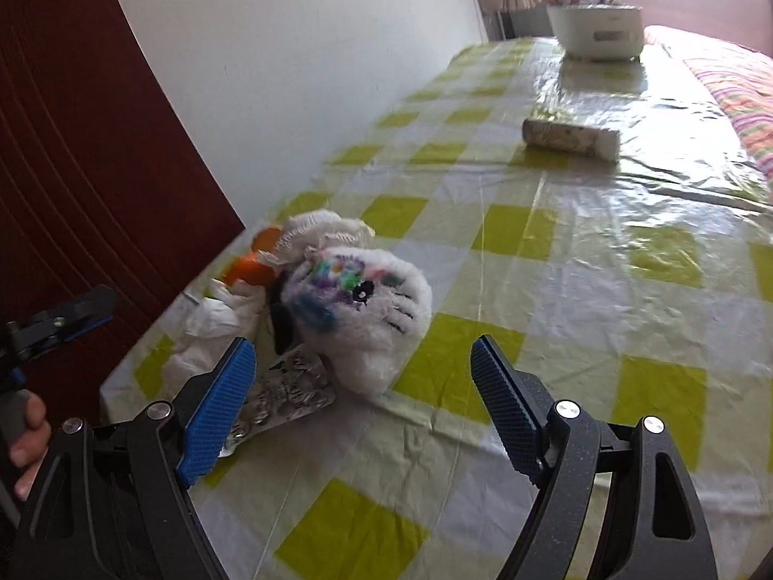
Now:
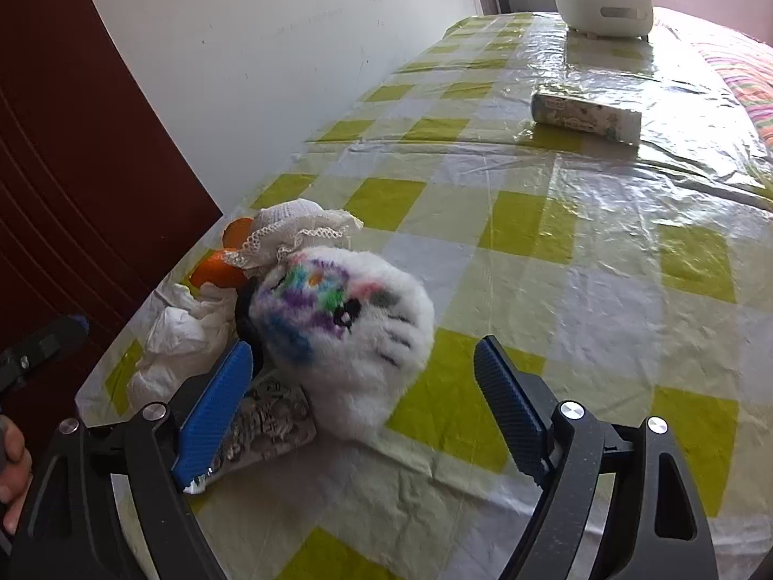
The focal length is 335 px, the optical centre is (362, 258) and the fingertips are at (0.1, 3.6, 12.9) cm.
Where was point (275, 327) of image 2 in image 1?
[305, 305]
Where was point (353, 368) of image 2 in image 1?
[368, 332]
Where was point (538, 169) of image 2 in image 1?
[525, 184]
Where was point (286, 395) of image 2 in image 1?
[309, 369]
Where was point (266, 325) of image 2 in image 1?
[297, 305]
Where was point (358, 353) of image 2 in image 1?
[372, 320]
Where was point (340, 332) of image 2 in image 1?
[358, 305]
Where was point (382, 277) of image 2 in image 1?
[391, 265]
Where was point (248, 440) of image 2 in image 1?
[275, 407]
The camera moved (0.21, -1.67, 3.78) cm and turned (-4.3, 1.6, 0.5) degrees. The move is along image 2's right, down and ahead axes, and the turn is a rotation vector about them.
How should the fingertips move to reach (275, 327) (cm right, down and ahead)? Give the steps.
Match in image 1: (305, 305)
Lens distortion: small
Without the rotation = (305, 305) rotated by (4.3, -1.6, -0.5) degrees = (296, 280)
Disparity in y = 280 − 327 = -47 px
Pixels from centre = 280 − 258 = 22 px
Depth = (focal length × move down − pixels from centre × move ahead) ÷ disparity = (335 × (-1.67) − 22 × 3.78) ÷ (-47) = (-559.45 − 83.16) ÷ (-47) = -642.61 ÷ (-47) = 13.7 cm
Right of the camera ≈ -3.7 cm
Down from the camera ≈ 3.0 cm
Offset = (right, down, depth) − fingertips = (-3.7, 3.0, 13.7) − (0.1, 3.6, 12.9) = (-3.8, -0.6, 0.8) cm
Between the fingers? maybe
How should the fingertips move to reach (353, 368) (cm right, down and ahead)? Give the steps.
Match in image 1: (368, 332)
Lens distortion: small
Without the rotation = (368, 332) rotated by (4.3, -1.6, -0.5) degrees = (359, 306)
Disparity in y = 306 − 368 = -62 px
Pixels from centre = 306 − 258 = 48 px
Depth = (focal length × move down − pixels from centre × move ahead) ÷ disparity = (335 × (-1.67) − 48 × 3.78) ÷ (-62) = (-559.45 − 181.44) ÷ (-62) = -740.89 ÷ (-62) = 11.9 cm
Right of the camera ≈ -0.3 cm
Down from the camera ≈ 4.1 cm
Offset = (right, down, depth) − fingertips = (-0.3, 4.1, 11.9) − (0.1, 3.6, 12.9) = (-0.4, 0.5, -1.0) cm
Between the fingers? yes
